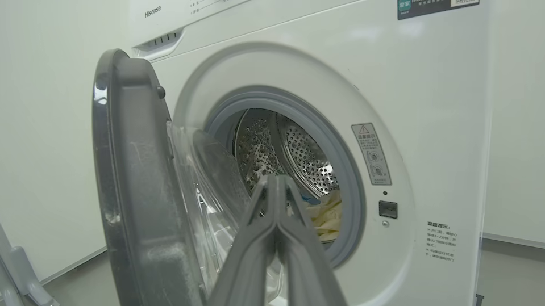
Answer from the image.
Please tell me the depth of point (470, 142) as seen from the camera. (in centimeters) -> 24.6
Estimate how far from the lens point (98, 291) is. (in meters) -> 0.869
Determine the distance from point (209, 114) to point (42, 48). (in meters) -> 0.762
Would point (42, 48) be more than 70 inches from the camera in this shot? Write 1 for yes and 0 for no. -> 0
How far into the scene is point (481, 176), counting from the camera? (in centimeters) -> 25.0
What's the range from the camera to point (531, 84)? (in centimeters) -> 63.1
